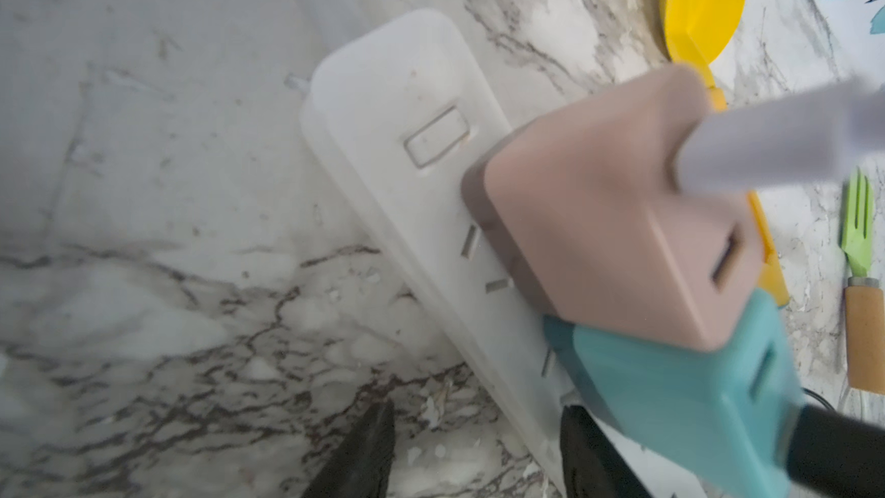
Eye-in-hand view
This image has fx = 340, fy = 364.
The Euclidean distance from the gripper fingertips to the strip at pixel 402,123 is 0.079 m.
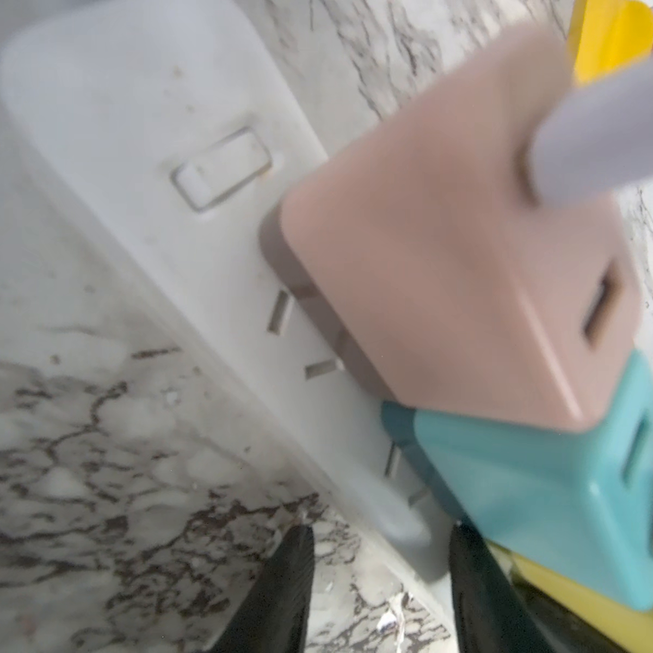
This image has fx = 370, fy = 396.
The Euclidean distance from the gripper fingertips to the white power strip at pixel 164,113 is 0.105 m.
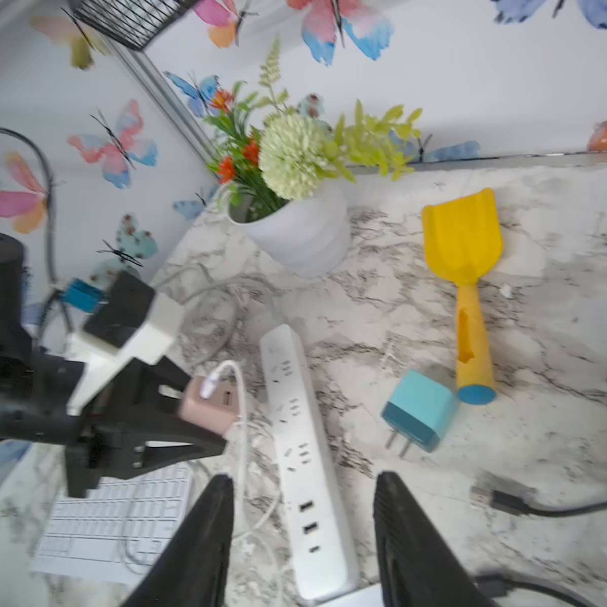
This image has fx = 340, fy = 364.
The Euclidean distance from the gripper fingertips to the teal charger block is 0.191 m.
